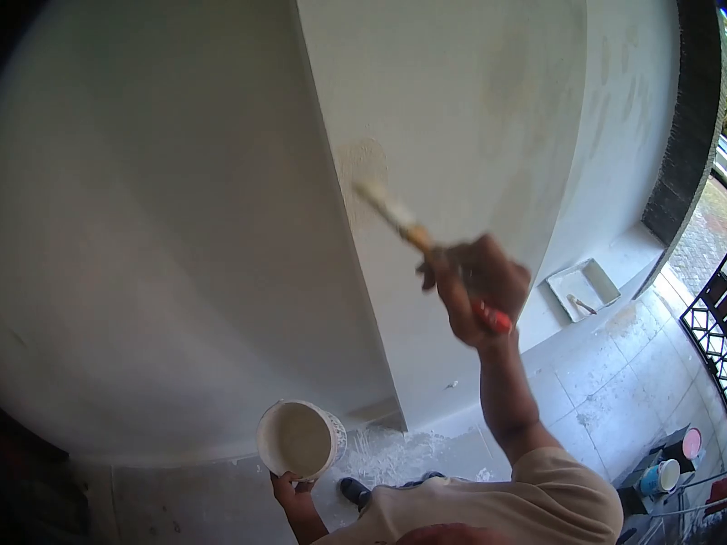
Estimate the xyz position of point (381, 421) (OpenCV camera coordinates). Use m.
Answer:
(0.097, 0.889, 1.494)

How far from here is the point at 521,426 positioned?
275 mm

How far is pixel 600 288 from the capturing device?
3.533 feet

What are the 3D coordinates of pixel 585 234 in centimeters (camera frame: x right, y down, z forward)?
(118.4, -20.5, 113.7)

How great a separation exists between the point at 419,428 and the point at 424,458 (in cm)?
18.2

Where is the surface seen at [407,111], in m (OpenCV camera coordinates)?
(0.044, -0.167, 0.253)

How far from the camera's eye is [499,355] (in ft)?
0.75

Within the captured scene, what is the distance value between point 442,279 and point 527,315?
3.999 ft

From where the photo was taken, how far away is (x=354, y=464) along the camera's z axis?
1.32 meters

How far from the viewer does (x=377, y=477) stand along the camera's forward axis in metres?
1.24

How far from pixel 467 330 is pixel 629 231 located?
210.1cm

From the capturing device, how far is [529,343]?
3.565 ft

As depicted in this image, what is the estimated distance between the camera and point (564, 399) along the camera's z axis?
127.5cm

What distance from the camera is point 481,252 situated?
0.580 ft

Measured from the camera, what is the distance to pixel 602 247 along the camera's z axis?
1.24 metres
